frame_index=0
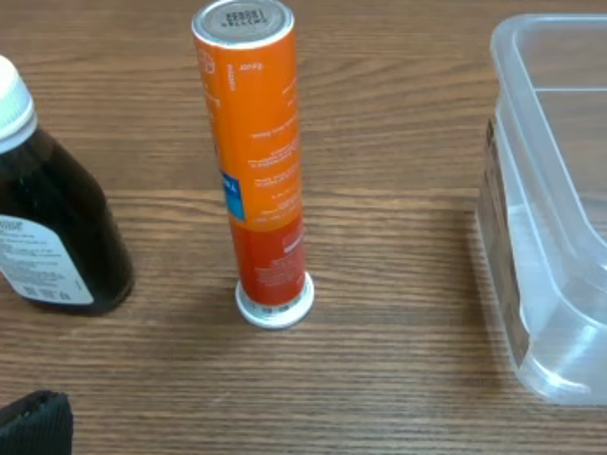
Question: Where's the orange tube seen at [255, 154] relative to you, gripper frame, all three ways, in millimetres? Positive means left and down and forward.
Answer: [25, -16, 91]

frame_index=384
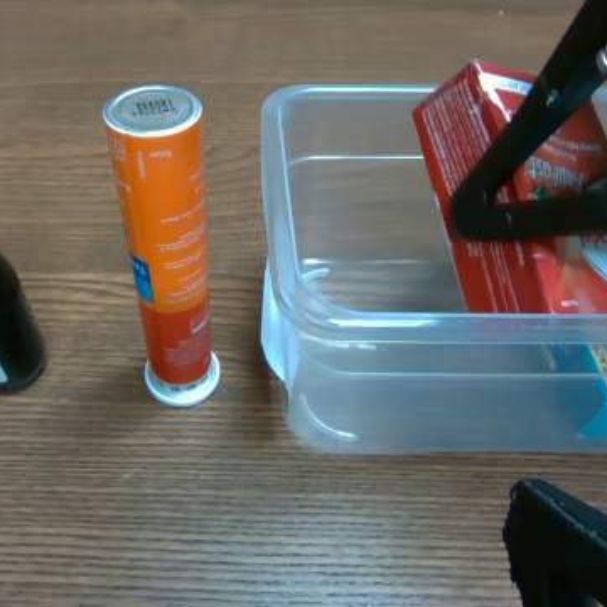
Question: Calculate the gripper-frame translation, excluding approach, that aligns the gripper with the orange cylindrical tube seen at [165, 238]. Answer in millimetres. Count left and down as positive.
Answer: [24, -16]

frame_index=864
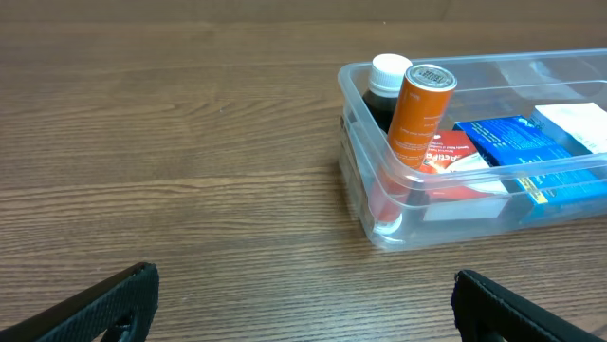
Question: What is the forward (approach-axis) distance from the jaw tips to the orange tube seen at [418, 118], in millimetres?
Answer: 100

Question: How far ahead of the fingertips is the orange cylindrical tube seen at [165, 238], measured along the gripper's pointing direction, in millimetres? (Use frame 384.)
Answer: 92

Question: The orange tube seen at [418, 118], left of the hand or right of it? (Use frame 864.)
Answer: right

